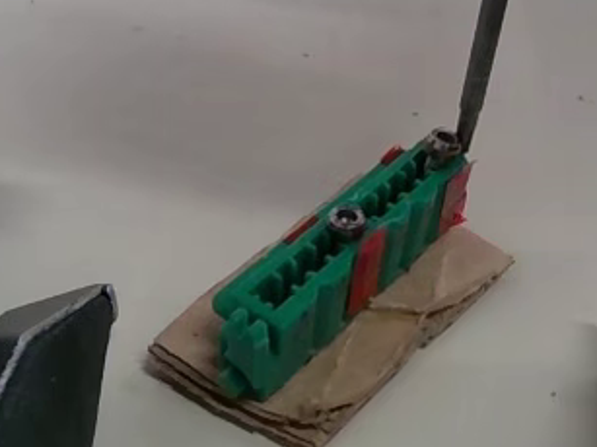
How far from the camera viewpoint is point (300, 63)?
162 mm

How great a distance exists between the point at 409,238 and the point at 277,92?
0.055 meters

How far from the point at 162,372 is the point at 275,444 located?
19 mm

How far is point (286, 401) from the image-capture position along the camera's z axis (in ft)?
0.322

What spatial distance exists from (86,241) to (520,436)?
0.234 ft

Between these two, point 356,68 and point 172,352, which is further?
point 356,68

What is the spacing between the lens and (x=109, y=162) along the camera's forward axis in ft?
0.448

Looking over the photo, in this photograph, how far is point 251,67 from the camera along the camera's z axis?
16.0cm

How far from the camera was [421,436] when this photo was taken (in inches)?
3.82

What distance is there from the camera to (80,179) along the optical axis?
0.133 meters

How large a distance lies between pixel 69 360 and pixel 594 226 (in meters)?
0.087

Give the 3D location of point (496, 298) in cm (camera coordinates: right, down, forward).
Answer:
(3.0, 1.1, 11.4)

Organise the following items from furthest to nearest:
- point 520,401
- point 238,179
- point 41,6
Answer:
1. point 41,6
2. point 238,179
3. point 520,401

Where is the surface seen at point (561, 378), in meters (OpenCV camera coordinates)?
(0.036, 0.021, 0.104)

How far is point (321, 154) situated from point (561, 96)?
0.054 meters

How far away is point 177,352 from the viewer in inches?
4.00

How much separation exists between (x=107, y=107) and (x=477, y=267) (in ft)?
0.252

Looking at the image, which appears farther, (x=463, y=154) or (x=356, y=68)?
(x=356, y=68)

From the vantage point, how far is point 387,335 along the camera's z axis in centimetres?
10.7

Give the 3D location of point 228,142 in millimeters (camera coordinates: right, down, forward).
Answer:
(-13, -15, 141)

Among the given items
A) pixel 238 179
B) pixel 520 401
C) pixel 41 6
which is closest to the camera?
pixel 520 401

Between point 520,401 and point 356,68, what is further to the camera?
point 356,68

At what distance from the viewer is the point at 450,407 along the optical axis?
0.100 m
